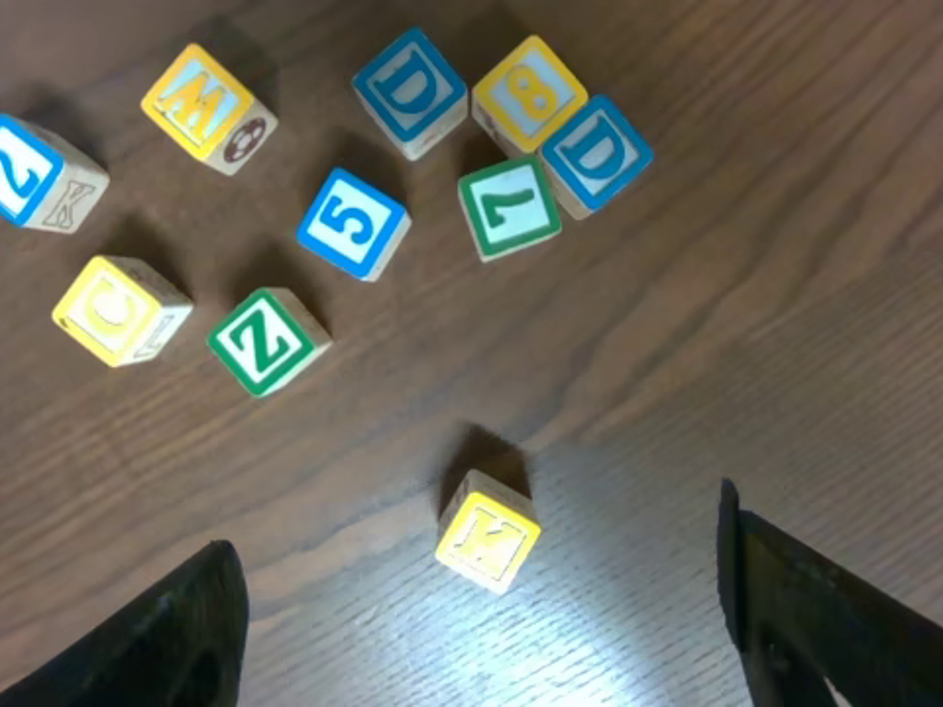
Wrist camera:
From the wrist cam's point of view, where is the yellow block at (197, 101) relative to the gripper's aim, horizontally and vertically?
1) 0.094 meters to the left and 0.059 meters up 2) 0.094 meters to the right and 0.059 meters up 3) 0.094 meters to the left and 0.059 meters down 4) 0.094 meters to the right and 0.059 meters down

1) 0.094 meters to the left and 0.059 meters up

Find the left/right offset of the green-edged block at (505, 193) relative to the tips of the gripper. Answer in meters.

0.014 meters to the right.

on the wrist cam picture how far up or down is the green-edged block at (505, 193) from where the fingers aim
1) 0.028 meters up 2) 0.028 meters down

1) 0.028 meters up

Tell me the along-axis distance from the gripper's tips to the green-edged block at (505, 193).
1) 0.158 meters 2) 0.082 meters

1) 0.158 meters

